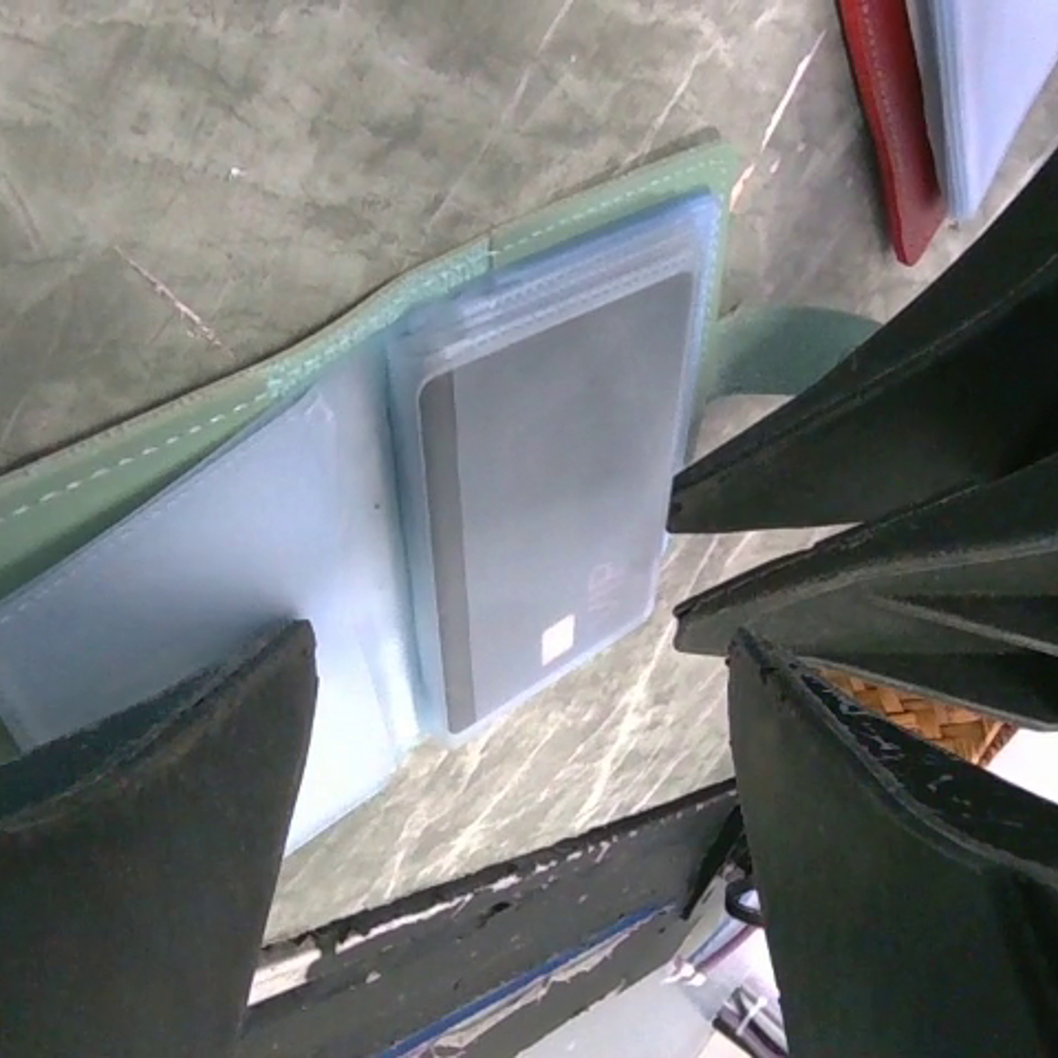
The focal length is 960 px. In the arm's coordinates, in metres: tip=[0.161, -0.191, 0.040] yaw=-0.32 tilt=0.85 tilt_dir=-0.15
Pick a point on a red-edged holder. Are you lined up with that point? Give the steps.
Red-edged holder: pixel (889, 113)
Spot straight below the gripper: (427, 580)
Offset right in the image ≈ 0.138 m
Offset up in the image ≈ 0.041 m
Image right, in the arm's axes = (cos(yaw), sin(yaw)) = (cos(-0.32), sin(-0.32)) = (0.949, -0.315)
Image up, in the arm's axes = (-sin(yaw), cos(yaw)) = (0.315, 0.949)
Move = offset right × image right + offset up × image up = 0.138 × (0.949, -0.315) + 0.041 × (0.315, 0.949) = (0.144, -0.005) m
New position = tip + move = (0.161, -0.191) + (0.144, -0.005) = (0.305, -0.196) m
Length of the move = √(0.144² + (-0.005)²) = 0.144 m
Lined up (within 0.02 m)? 0.144 ≥ 0.02, so no
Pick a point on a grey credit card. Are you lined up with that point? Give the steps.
Grey credit card: pixel (549, 501)
Spot straight below the gripper: (427, 580)
Offset right in the image ≈ 0.026 m
Offset up in the image ≈ 0.003 m
Image right, in the arm's axes = (cos(yaw), sin(yaw)) = (cos(-0.32), sin(-0.32)) = (0.949, -0.315)
Image up, in the arm's axes = (-sin(yaw), cos(yaw)) = (0.315, 0.949)
Move = offset right × image right + offset up × image up = 0.026 × (0.949, -0.315) + 0.003 × (0.315, 0.949) = (0.026, -0.005) m
New position = tip + move = (0.161, -0.191) + (0.026, -0.005) = (0.187, -0.196) m
Length of the move = √(0.026² + (-0.005)²) = 0.026 m
Lined up (within 0.02 m)? 0.026 ≥ 0.02, so no
